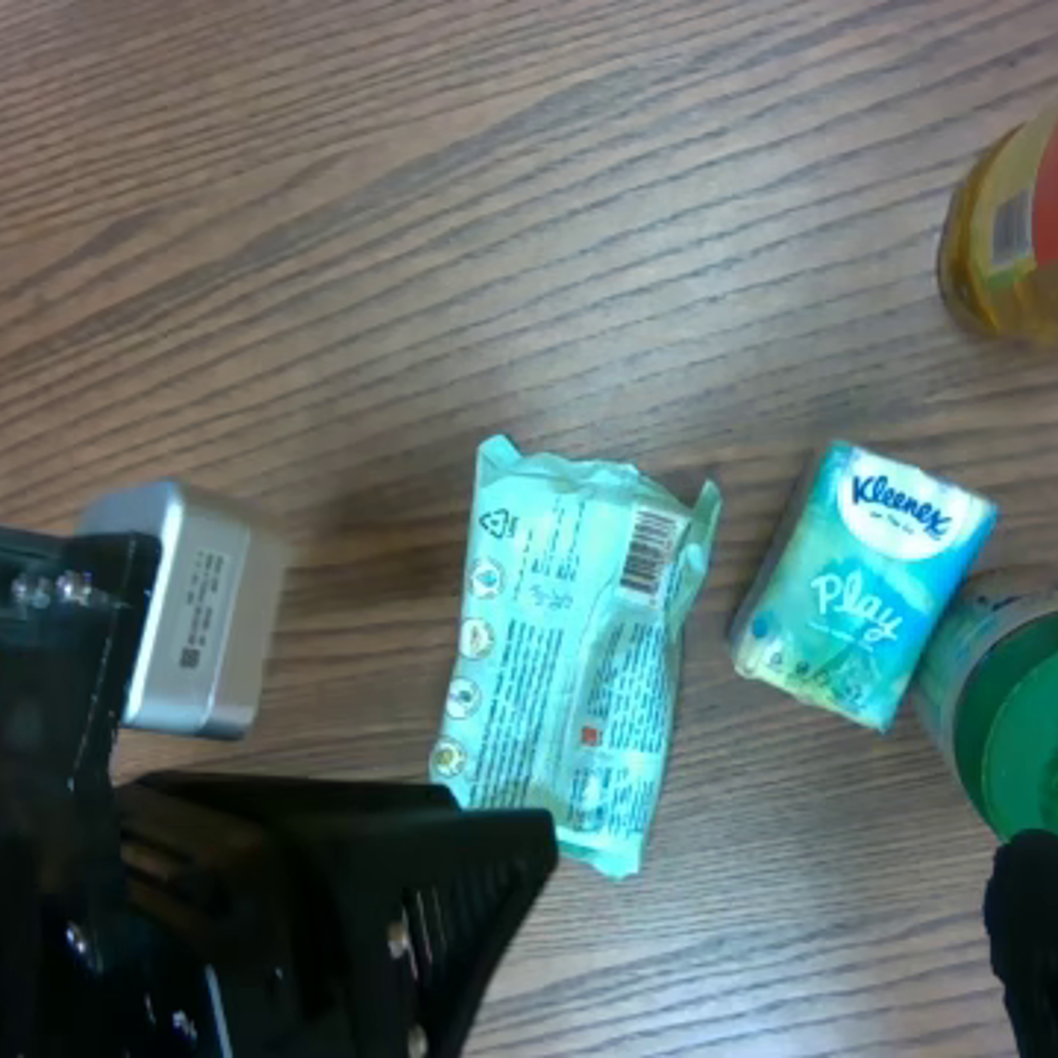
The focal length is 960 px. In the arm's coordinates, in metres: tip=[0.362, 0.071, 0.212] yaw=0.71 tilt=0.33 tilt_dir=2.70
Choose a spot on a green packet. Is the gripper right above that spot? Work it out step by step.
Green packet: at (586, 553)
Where the gripper would land: (630, 559)
Gap right in the image ≈ -0.014 m
Gap up in the image ≈ 0.001 m
Image right, in the arm's axes = (cos(yaw), sin(yaw)) = (cos(0.71), sin(0.71)) = (0.758, 0.652)
Image up, in the arm's axes = (-sin(yaw), cos(yaw)) = (-0.652, 0.758)
Move = gap right × image right + gap up × image up = -0.014 × (0.758, 0.652) + 0.001 × (-0.652, 0.758) = (-0.011, -0.008) m
New position = tip + move = (0.362, 0.071) + (-0.011, -0.008) = (0.351, 0.063) m
Distance to move = √((-0.011)² + (-0.008)²) = 0.014 m
Lined up (within 0.02 m)? 0.014 < 0.02, so yes
